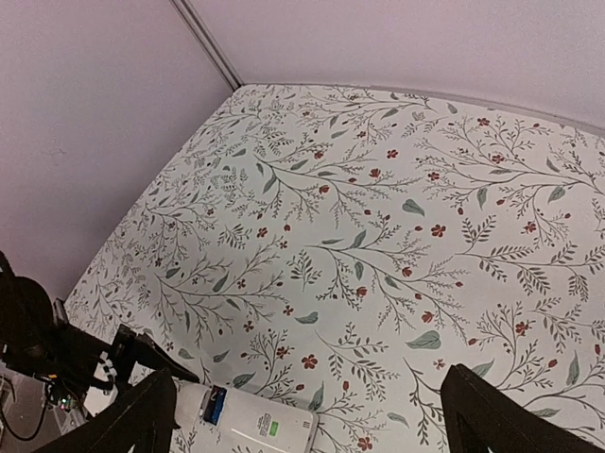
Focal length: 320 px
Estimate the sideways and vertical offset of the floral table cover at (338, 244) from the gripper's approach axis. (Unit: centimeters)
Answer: Right by 4.2 centimeters / down by 9.5 centimeters
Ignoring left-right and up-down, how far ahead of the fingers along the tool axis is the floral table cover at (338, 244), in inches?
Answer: ~10.9 inches
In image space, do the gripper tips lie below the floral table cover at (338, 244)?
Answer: Yes
